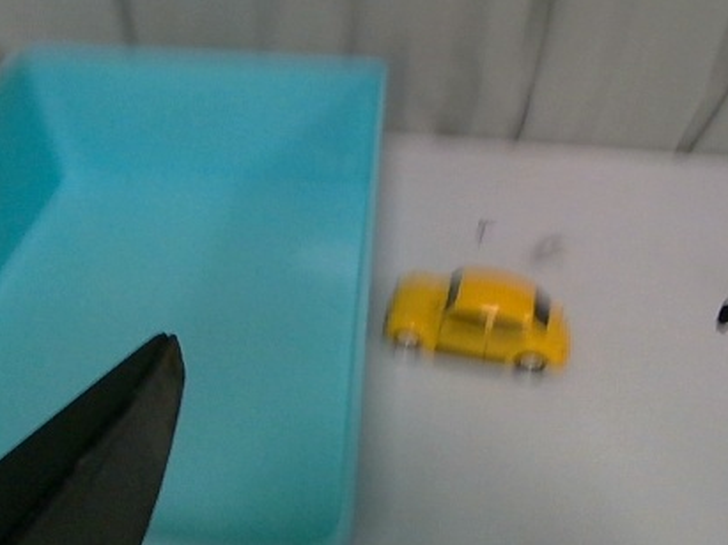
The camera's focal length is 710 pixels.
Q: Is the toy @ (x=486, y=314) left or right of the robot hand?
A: Right.
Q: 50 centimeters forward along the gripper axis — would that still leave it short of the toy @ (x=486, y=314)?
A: Nope.
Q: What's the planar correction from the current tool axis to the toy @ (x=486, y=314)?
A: Right by 4.2 centimeters, down by 18.0 centimeters.
